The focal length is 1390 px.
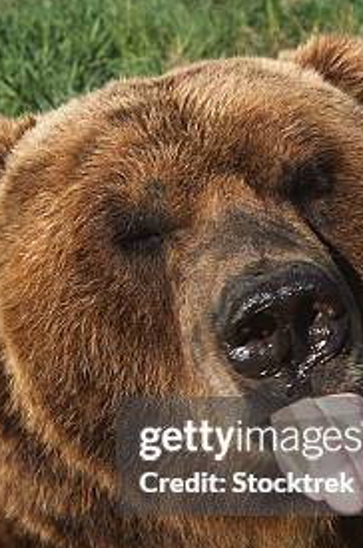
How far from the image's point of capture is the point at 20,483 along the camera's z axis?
6.72 ft

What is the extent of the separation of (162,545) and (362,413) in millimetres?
406

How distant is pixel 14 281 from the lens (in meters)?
2.06

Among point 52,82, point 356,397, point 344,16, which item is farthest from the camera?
point 344,16

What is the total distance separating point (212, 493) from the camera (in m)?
1.98

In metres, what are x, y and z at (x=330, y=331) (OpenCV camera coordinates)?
(0.18, 0.07, 1.69)

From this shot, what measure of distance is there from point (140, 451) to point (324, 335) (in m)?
0.40

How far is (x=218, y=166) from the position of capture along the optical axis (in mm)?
2064

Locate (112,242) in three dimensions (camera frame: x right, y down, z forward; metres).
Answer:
(-0.10, -0.05, 2.02)

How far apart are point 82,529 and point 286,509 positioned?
297 millimetres

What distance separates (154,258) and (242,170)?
0.63 feet

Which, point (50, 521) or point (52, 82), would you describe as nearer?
point (50, 521)

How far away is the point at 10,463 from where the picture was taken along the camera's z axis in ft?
6.76

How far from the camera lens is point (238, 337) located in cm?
172

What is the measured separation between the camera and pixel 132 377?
1990mm

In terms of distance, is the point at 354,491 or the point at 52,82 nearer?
the point at 354,491

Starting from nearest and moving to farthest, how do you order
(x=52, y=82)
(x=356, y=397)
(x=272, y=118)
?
(x=356, y=397) → (x=272, y=118) → (x=52, y=82)

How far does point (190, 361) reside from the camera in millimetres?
1939

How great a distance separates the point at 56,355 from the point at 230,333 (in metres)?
0.36

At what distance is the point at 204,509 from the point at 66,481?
202 millimetres

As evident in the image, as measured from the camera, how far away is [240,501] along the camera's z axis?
6.51 ft

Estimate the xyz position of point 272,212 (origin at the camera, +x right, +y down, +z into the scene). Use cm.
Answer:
(13, -9, 197)
